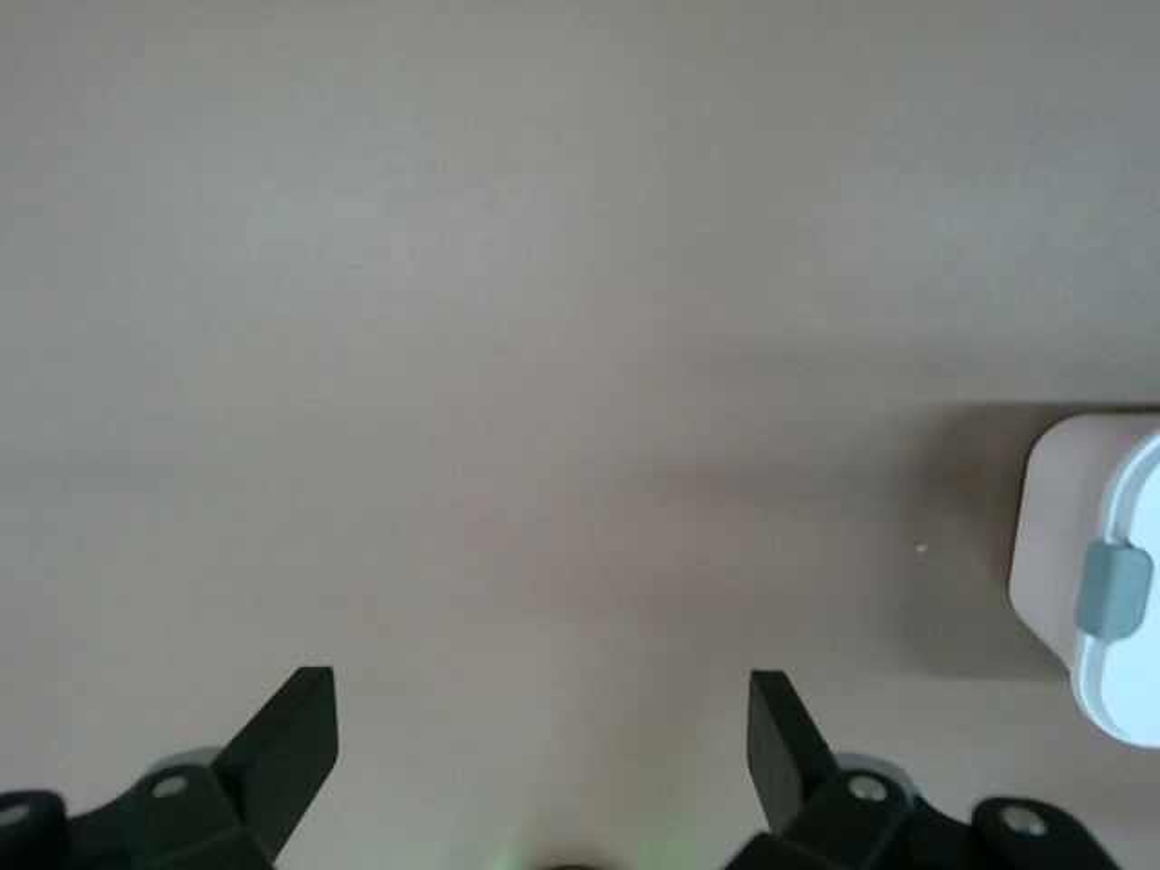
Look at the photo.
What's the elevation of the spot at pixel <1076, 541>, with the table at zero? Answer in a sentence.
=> Its height is 4.0 inches.
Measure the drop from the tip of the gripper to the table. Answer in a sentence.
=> The tips are 17.2 inches up.
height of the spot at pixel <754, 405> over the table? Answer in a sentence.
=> It's 0.0 inches up.
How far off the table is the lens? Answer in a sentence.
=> The camera is at 23.0 inches.
